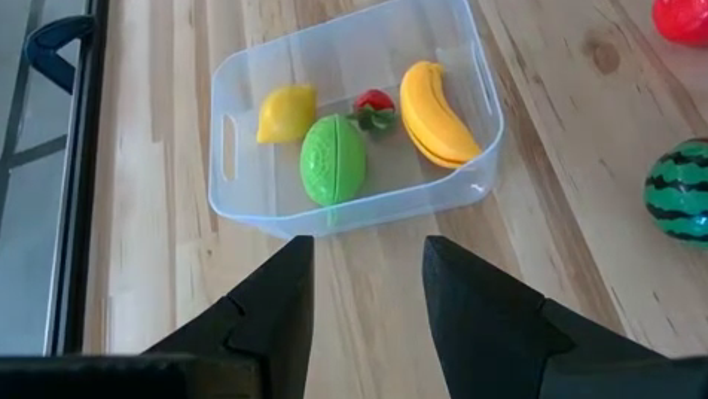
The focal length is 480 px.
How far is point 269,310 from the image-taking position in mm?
70

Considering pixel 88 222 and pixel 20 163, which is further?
pixel 20 163

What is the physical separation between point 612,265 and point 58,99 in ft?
6.757

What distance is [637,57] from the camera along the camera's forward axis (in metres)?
0.339

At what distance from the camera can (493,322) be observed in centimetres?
7.3

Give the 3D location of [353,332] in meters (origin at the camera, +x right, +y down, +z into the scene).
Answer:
(-0.001, 0.092, 0.338)

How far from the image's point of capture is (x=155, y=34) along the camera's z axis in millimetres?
516

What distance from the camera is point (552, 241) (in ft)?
1.046

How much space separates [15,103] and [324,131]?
2090 mm

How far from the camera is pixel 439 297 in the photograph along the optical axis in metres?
0.096

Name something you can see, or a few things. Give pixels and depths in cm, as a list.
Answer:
- banana [435, 116]: 33.6 cm

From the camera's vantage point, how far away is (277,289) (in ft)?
0.253

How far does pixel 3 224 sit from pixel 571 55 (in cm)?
193.2

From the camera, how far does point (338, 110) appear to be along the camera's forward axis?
1.351 ft

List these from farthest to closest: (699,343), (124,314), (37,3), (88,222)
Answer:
(37,3), (88,222), (124,314), (699,343)

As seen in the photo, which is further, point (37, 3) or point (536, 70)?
point (37, 3)

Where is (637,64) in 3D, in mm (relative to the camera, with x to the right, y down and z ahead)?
(197, -94, 338)

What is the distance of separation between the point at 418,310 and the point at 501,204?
0.092 m
